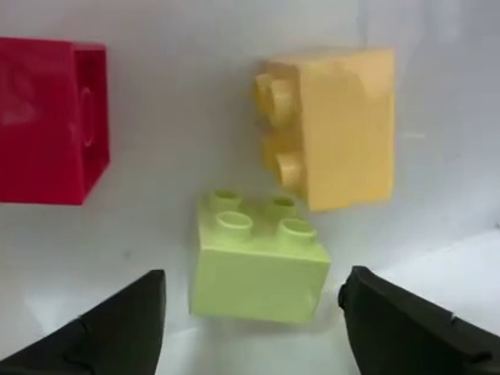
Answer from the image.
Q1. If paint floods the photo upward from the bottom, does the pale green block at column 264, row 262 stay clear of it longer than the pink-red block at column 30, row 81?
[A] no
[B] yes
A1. [A]

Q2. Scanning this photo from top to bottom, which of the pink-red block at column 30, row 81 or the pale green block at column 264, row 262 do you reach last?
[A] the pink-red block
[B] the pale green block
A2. [B]

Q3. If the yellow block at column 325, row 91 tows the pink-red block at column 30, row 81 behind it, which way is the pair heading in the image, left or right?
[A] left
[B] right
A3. [B]

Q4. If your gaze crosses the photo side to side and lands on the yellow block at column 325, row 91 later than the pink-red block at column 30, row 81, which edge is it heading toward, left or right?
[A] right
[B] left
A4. [A]

